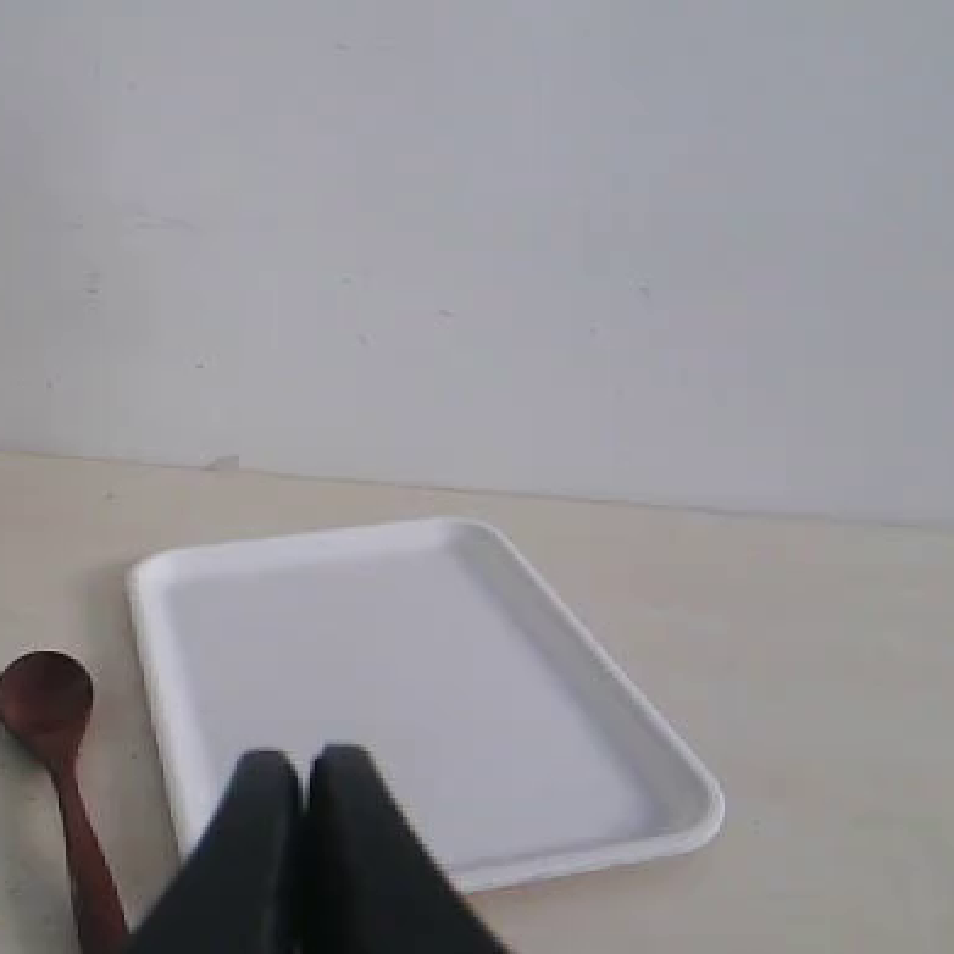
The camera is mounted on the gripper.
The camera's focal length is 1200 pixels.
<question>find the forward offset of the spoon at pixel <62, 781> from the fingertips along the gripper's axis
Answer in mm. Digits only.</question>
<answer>295</answer>
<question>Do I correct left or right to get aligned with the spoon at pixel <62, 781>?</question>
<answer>left</answer>
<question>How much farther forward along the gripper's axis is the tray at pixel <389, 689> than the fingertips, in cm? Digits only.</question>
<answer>36.4</answer>
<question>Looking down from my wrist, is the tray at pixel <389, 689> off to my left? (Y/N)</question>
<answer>N</answer>
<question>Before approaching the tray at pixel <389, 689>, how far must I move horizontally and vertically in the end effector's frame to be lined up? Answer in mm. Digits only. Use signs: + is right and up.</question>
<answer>38, -184</answer>
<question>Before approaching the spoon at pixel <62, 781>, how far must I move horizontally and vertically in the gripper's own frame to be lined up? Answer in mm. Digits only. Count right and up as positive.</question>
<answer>-91, -185</answer>
